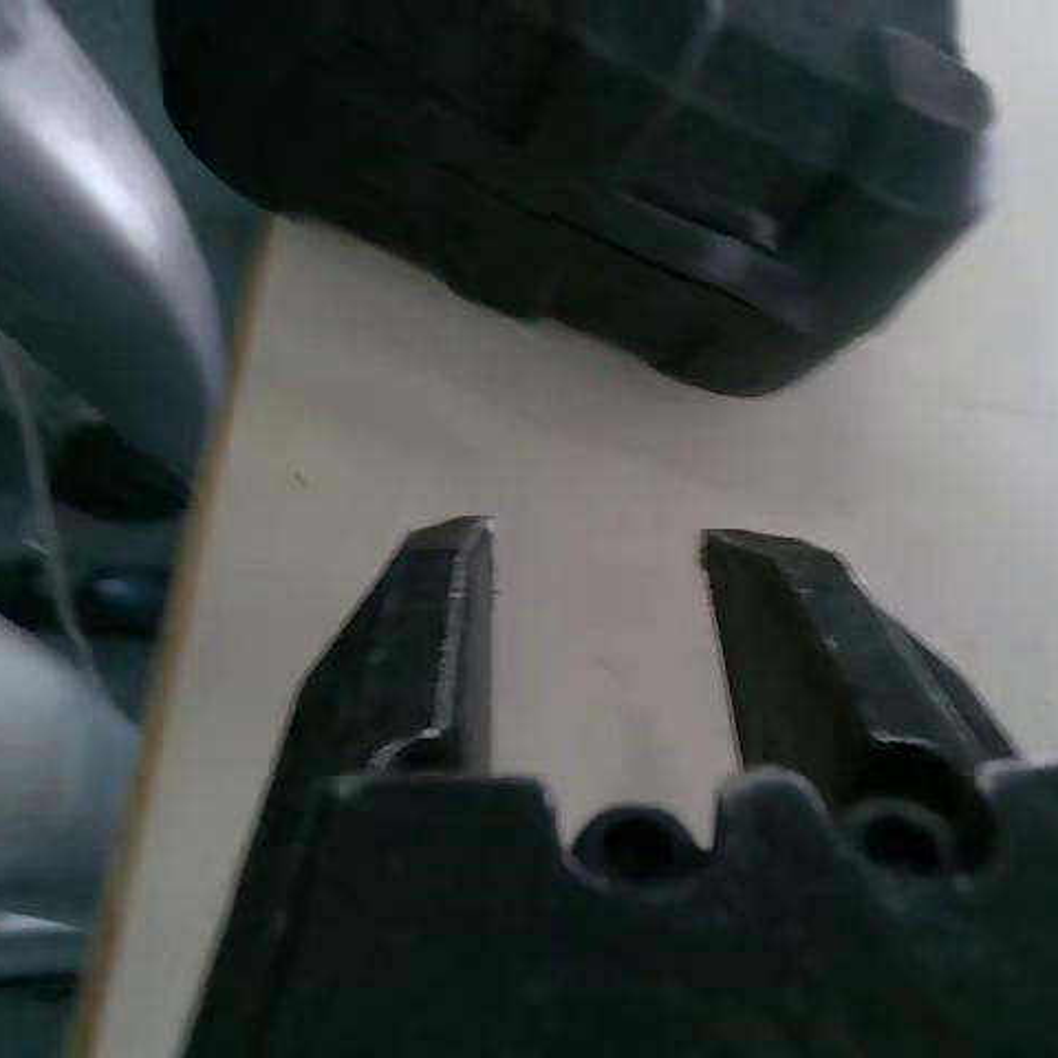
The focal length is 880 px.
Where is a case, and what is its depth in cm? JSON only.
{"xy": [596, 155], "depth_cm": 13.7}
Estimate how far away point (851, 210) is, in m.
0.141
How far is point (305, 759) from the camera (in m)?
0.065
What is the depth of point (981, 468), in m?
0.198
